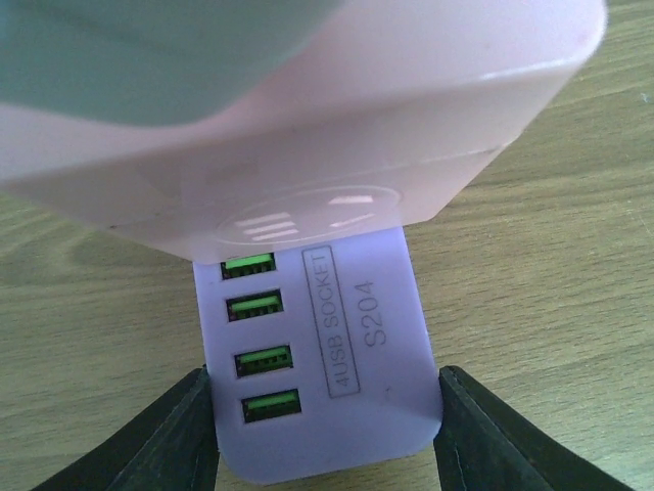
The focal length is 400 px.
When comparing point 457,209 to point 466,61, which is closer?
point 466,61

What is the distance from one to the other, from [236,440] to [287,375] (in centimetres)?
1.7

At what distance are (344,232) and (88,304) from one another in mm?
85

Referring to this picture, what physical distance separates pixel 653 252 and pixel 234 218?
126 millimetres

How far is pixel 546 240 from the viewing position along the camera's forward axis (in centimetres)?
12.1

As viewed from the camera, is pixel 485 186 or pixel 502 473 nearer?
pixel 502 473

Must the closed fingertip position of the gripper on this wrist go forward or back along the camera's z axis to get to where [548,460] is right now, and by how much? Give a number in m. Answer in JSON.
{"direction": "back", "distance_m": 0.041}

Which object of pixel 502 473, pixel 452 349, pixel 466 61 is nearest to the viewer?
pixel 466 61

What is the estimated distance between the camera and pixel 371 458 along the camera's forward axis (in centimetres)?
8.4

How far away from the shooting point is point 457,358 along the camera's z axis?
114 millimetres

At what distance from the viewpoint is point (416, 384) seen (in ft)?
0.28

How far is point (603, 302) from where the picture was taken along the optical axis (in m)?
0.12

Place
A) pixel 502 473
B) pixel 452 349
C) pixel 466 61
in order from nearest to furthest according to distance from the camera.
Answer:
1. pixel 466 61
2. pixel 502 473
3. pixel 452 349

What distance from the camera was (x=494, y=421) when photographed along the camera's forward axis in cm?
6.5

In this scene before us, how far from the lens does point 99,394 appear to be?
0.11 m

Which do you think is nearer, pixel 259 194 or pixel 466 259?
pixel 259 194

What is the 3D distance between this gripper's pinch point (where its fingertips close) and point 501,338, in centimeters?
5.5

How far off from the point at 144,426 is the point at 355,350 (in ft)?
0.14

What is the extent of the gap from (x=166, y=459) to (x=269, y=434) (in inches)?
0.95

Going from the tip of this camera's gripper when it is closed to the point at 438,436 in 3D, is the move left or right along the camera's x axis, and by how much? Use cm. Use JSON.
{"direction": "right", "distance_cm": 2.6}

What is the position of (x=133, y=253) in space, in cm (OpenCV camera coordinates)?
(-5.9, 0.1, 12.2)

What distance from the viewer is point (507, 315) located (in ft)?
0.38

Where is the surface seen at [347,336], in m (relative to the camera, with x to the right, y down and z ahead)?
(0.005, 0.019, 0.087)

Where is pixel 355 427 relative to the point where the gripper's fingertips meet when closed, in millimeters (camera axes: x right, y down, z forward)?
(6, 3, -11)

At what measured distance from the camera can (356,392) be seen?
0.279 feet

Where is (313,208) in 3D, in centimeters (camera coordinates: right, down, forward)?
(-0.2, -0.7, 6.5)
